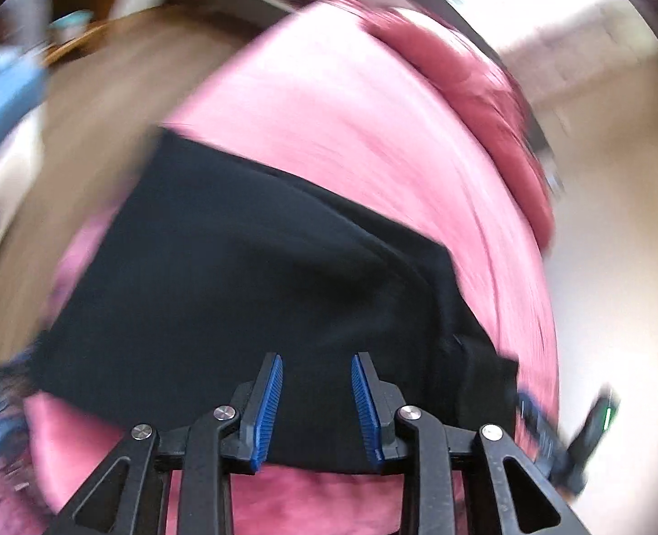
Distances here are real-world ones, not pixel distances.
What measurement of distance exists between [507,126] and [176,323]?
139.1 centimetres

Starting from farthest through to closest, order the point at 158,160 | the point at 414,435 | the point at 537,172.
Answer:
the point at 537,172
the point at 158,160
the point at 414,435

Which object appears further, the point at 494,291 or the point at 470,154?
the point at 470,154

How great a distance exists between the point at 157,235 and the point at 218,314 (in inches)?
2.79

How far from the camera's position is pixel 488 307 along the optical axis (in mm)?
496

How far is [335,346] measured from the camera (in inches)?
9.05

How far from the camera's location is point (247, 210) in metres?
0.217

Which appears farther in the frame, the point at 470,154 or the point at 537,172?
the point at 537,172

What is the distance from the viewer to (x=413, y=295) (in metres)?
0.310

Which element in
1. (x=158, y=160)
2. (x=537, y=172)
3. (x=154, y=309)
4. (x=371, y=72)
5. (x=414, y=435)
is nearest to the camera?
(x=414, y=435)

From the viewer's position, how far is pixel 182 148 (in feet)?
0.643

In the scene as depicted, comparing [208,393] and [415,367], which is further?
[415,367]

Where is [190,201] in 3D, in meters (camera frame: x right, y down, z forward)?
(-0.104, -0.051, 0.190)

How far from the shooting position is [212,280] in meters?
0.183

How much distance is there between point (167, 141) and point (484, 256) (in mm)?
622

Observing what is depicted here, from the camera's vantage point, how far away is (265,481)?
0.524 ft

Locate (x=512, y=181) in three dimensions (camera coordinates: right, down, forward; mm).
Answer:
(880, -419, 1084)

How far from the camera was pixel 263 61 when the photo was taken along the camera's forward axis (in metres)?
0.328

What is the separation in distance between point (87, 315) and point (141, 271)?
0.048 m

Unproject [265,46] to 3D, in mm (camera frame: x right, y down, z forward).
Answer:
(-99, -371, 350)

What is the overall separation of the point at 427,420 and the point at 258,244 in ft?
0.576

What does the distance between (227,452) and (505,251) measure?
86.6cm

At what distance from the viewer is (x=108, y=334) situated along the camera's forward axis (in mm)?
127
